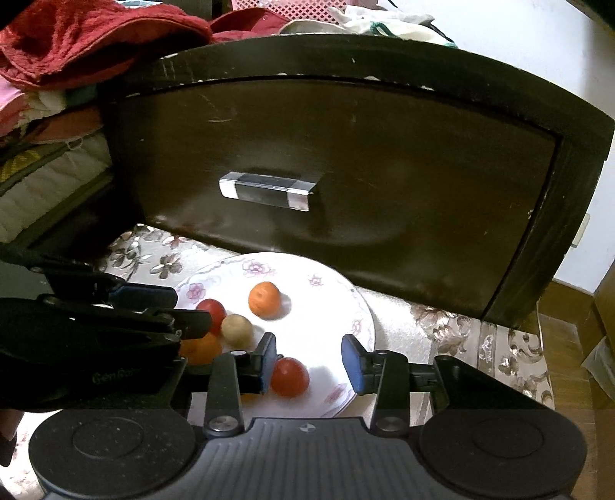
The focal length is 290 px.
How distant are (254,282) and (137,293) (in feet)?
0.412

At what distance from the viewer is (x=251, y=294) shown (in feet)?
0.786

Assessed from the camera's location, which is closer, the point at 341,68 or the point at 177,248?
the point at 341,68

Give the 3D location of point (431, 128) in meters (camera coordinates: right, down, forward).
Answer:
(0.083, -0.098, 0.165)

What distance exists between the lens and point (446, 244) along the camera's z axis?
8.41 inches

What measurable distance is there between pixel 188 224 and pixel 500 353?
371mm

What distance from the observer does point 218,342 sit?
0.676ft

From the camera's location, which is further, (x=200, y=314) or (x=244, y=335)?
(x=244, y=335)

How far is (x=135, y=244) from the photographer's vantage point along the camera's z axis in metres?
0.335

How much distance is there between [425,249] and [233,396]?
0.665 ft

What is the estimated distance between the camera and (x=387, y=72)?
149 mm

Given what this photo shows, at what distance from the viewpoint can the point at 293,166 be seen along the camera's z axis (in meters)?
0.227

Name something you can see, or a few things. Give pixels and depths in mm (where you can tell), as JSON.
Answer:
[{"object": "white floral plate", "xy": [345, 308], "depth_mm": 232}, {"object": "clear handle", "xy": [266, 190]}, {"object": "floral cloth", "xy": [461, 335], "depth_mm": 228}]

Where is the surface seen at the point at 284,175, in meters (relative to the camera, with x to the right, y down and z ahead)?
(-0.022, -0.082, 0.236)

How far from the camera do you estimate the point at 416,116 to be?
0.164 metres

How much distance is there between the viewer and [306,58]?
16.2 centimetres

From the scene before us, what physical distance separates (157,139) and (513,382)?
43.4cm

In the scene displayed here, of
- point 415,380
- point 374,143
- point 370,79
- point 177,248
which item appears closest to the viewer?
point 415,380
